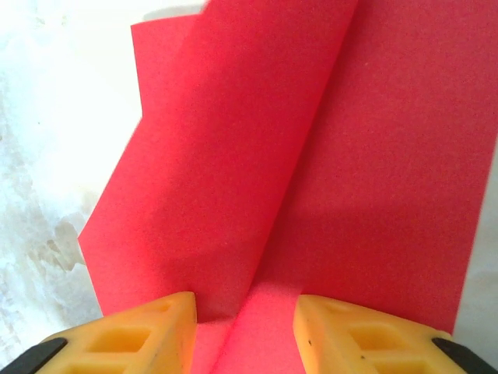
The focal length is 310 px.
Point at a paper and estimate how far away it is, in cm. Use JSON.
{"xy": [327, 140], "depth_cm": 7.2}
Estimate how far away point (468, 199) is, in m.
0.061
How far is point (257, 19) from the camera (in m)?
0.071
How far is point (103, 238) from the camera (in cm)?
11.3
